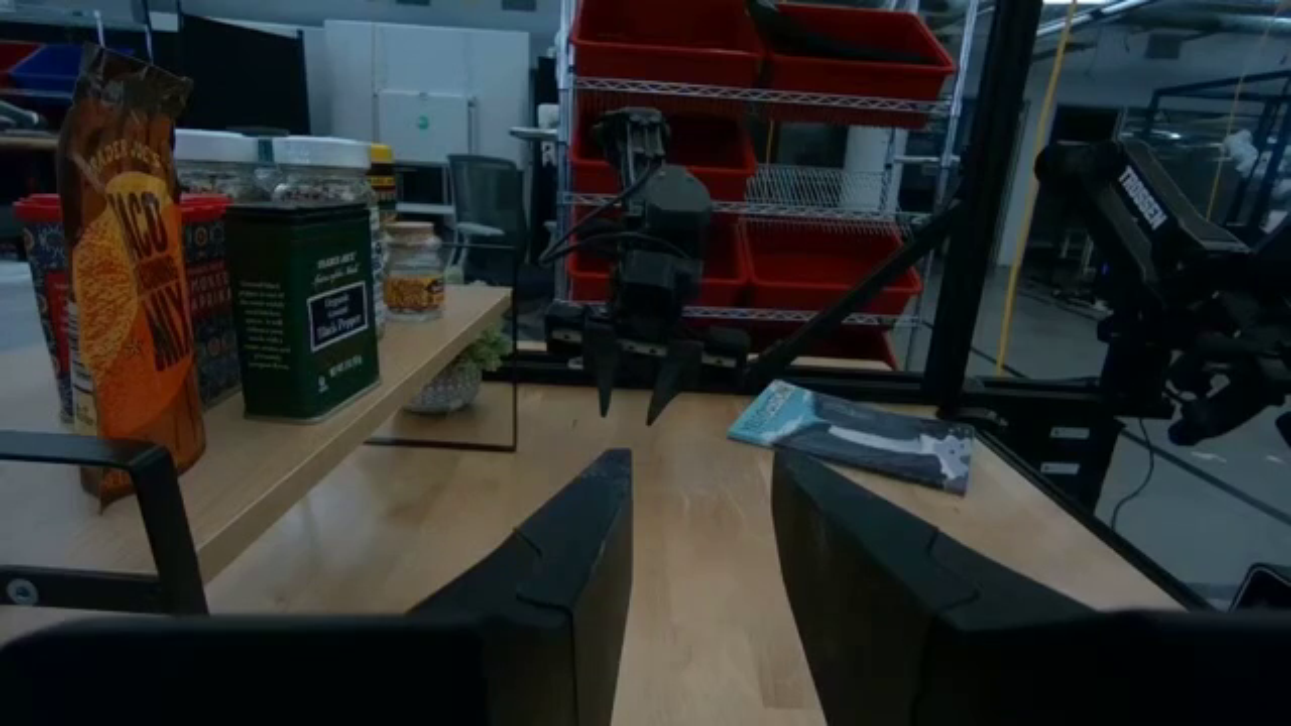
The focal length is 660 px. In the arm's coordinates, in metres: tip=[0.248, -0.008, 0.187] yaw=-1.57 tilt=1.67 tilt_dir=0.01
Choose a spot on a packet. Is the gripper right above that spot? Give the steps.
Packet: pixel (124, 263)
Spot straight below the gripper: below the picture
Offset right in the picture ≈ -0.160 m
Offset up in the picture ≈ 0.081 m
Picture right, in the arm's axes = (cos(yaw), sin(yaw)) = (cos(-1.57), sin(-1.57)) = (0.001, -1.000)
Picture up, in the arm's axes = (-sin(yaw), cos(yaw)) = (1.000, 0.001)
Move = offset right · picture right + offset up · picture up = -0.160 · (0.001, -1.000) + 0.081 · (1.000, 0.001) = (0.081, 0.160) m
Goal = tip + move = (0.248, -0.008) + (0.081, 0.160) = (0.329, 0.152) m
Length of the move = √(0.081² + 0.160²) = 0.179 m
Lined up (within 0.02 m)? 0.179 ≥ 0.02, so no
